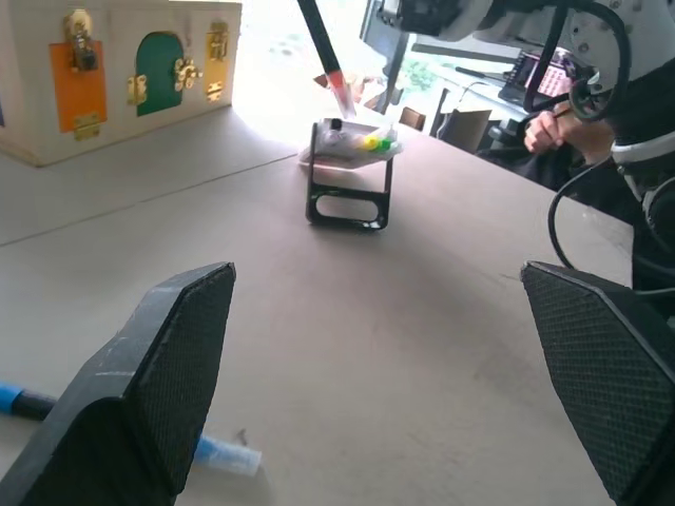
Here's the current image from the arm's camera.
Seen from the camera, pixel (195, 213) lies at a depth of three hundred thirty-nine millimetres.
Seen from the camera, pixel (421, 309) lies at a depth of three hundred nine millimetres.
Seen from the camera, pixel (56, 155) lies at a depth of three hundred thirty-eight millimetres.
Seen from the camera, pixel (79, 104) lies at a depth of three hundred thirty-nine millimetres.
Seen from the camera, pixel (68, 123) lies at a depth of three hundred thirty-six millimetres.
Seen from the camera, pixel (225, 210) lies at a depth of three hundred fifty-three millimetres.
